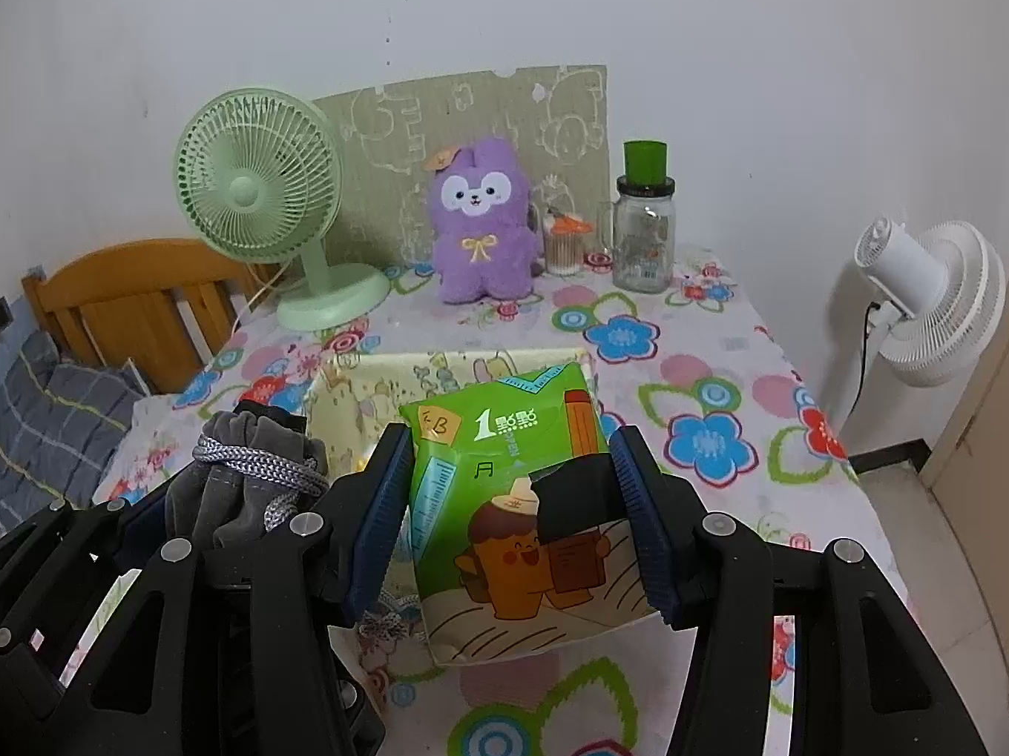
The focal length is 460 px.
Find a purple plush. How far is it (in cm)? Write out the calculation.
Position in the image: (484, 249)
Opposite edges: (432, 223), (527, 216)
Apparent size = sqrt((527 - 432)^2 + (223 - 216)^2) = 95 px
Actual size ≈ 12.4 cm
Distance = focal length * actual size / apparent size = 460 * 12.4 / 95 = 60.0 cm
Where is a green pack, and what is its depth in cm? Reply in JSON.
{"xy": [501, 593], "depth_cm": 8.3}
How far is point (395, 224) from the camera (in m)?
0.683
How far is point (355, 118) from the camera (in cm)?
59.8
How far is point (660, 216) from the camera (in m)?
0.515
